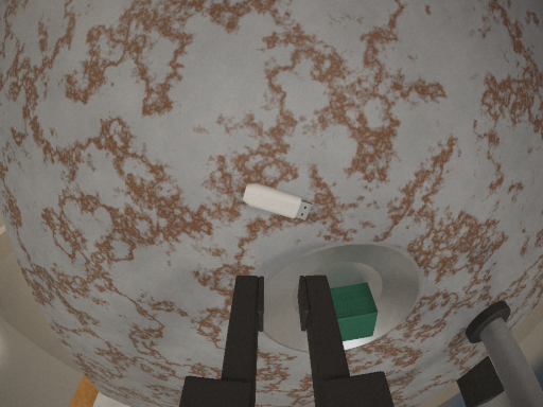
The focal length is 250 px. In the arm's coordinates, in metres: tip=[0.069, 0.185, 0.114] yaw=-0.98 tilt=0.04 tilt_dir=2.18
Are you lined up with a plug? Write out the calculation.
Plug: at (276, 201)
Where the gripper would land: (281, 214)
Error right in the picture: about -0.004 m
Error up in the picture: about 0.010 m
Picture right, in the arm's axes = (cos(yaw), sin(yaw)) = (cos(-0.98), sin(-0.98)) = (0.557, -0.830)
Picture up, in the arm's axes = (-sin(yaw), cos(yaw)) = (0.830, 0.557)
Move = error right * picture right + error up * picture up = -0.004 * (0.557, -0.830) + 0.010 * (0.830, 0.557) = (0.006, 0.009) m
New position = tip + move = (0.069, 0.185) + (0.006, 0.009) = (0.075, 0.194) m
Length of the move = sqrt(0.006^2 + 0.009^2) = 0.011 m
Lined up (within 0.02 m)? 0.011 < 0.02, so yes
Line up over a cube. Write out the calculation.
Cube: at (354, 311)
Where the gripper would land: (281, 214)
Error right in the picture: about 0.066 m
Error up in the picture: about -0.081 m
Picture right, in the arm's axes = (cos(yaw), sin(yaw)) = (cos(-0.98), sin(-0.98)) = (0.557, -0.830)
Picture up, in the arm's axes = (-sin(yaw), cos(yaw)) = (0.830, 0.557)
Move = error right * picture right + error up * picture up = 0.066 * (0.557, -0.830) + (-0.081) * (0.830, 0.557) = (-0.030, -0.100) m
New position = tip + move = (0.069, 0.185) + (-0.030, -0.100) = (0.039, 0.085) m
Length of the move = sqrt((-0.030)^2 + (-0.100)^2) = 0.104 m
Already lined up (within 0.02 m)? 0.104 >= 0.02, so no
